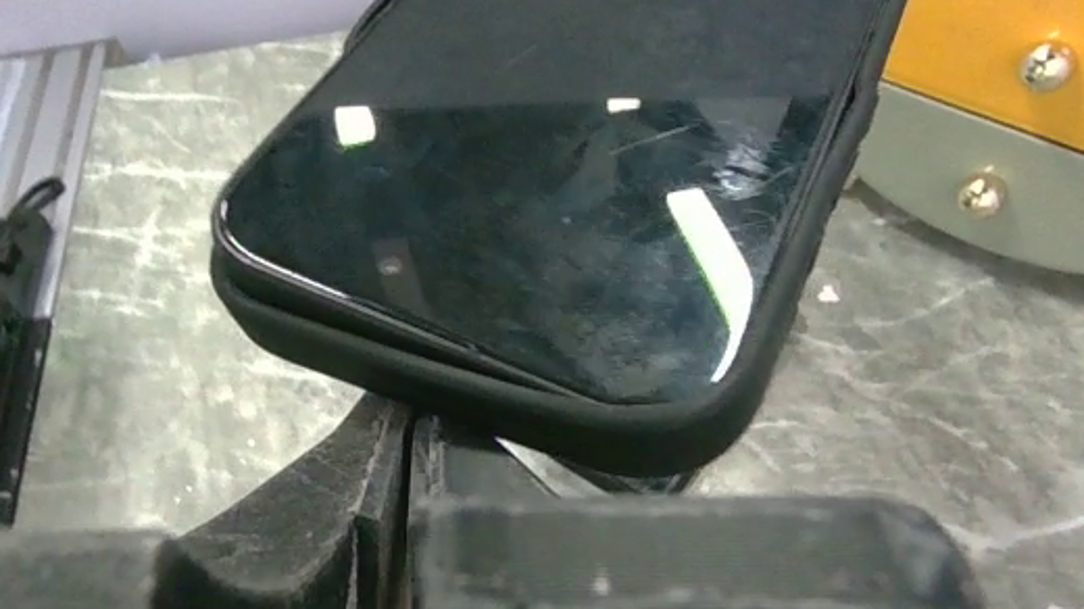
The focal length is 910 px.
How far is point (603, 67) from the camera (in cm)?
13.1
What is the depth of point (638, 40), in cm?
13.4
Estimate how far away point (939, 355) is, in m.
0.459
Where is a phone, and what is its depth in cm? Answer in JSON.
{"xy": [524, 211], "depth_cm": 11.5}
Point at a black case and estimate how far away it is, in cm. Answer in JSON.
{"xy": [634, 441], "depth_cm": 9.8}
